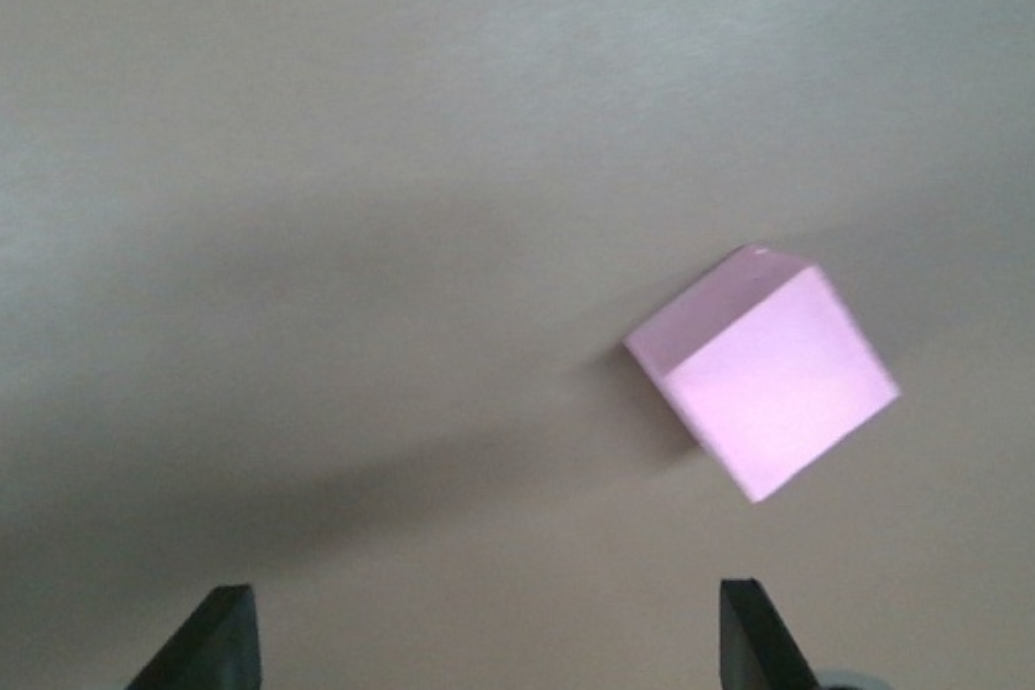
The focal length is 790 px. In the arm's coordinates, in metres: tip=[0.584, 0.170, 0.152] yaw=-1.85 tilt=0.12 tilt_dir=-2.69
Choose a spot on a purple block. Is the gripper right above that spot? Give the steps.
Purple block: at (757, 354)
Where the gripper would land: (482, 377)
Offset right in the image ≈ 0.093 m
Offset up in the image ≈ 0.020 m
Image right, in the arm's axes = (cos(yaw), sin(yaw)) = (cos(-1.85), sin(-1.85)) = (-0.276, -0.961)
Image up, in the arm's axes = (-sin(yaw), cos(yaw)) = (0.961, -0.276)
Move = offset right · image right + offset up · image up = 0.093 · (-0.276, -0.961) + 0.020 · (0.961, -0.276) = (-0.006, -0.095) m
Goal = tip + move = (0.584, 0.170) + (-0.006, -0.095) = (0.578, 0.075) m
Length of the move = √((-0.006)² + (-0.095)²) = 0.095 m
Lined up (within 0.02 m)? 0.095 ≥ 0.02, so no
